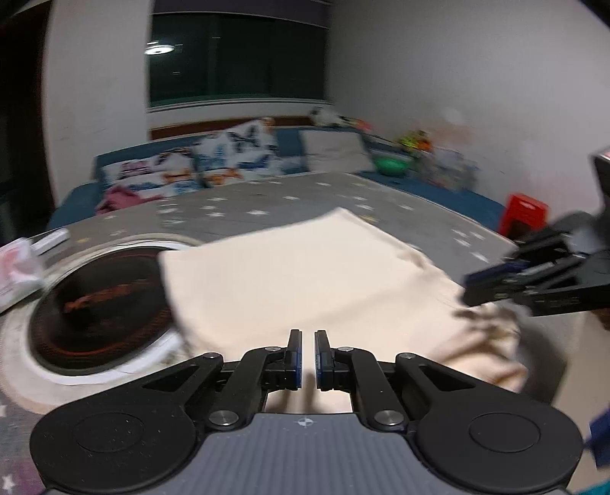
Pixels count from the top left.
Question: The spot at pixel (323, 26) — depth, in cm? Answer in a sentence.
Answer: From where the picture was taken, the spot at pixel (323, 26) is about 236.7 cm away.

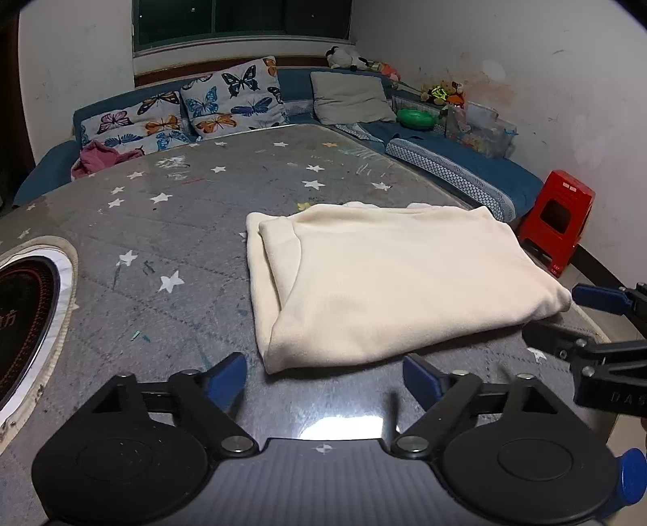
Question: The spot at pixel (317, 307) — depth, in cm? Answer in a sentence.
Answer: From where the picture was taken, the spot at pixel (317, 307) is about 18.1 cm away.

